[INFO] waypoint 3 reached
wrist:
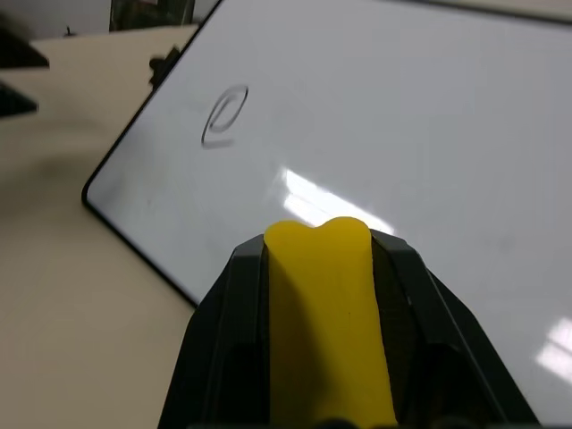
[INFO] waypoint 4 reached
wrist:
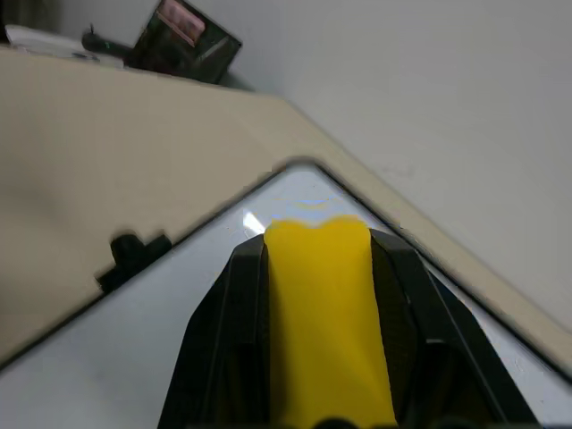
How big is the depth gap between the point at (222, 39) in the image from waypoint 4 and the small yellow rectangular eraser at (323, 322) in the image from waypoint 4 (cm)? About 71.1 centimetres.
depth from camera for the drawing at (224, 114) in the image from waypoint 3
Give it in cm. Roughly 22.2 centimetres.
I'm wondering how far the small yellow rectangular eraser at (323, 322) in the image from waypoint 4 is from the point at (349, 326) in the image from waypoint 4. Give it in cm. Approximately 0.6 centimetres.
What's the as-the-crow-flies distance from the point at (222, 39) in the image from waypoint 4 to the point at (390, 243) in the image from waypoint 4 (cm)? Around 83.0 centimetres, point to point.
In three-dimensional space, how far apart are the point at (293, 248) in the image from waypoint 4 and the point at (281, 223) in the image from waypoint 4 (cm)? I get 0.9 centimetres.
